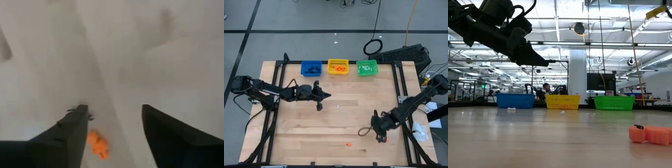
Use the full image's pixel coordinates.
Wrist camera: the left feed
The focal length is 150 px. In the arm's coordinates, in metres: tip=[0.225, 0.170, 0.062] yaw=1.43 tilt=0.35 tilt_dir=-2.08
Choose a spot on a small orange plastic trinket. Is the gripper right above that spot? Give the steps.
Small orange plastic trinket: at (98, 143)
Where the gripper would land: (125, 92)
Gap right in the picture ≈ -0.025 m
Gap up in the picture ≈ -0.059 m
Picture right, in the arm's axes = (cos(yaw), sin(yaw)) = (cos(1.43), sin(1.43)) = (0.140, 0.990)
Picture up, in the arm's axes = (-sin(yaw), cos(yaw)) = (-0.990, 0.140)
Move = gap right × picture right + gap up × picture up = -0.025 × (0.140, 0.990) + (-0.059) × (-0.990, 0.140) = (0.055, -0.033) m
Goal = tip + move = (0.225, 0.170) + (0.055, -0.033) = (0.280, 0.137) m
Length of the move = √(0.055² + (-0.033)²) = 0.064 m
Lined up (within 0.02 m)? 0.064 ≥ 0.02, so no
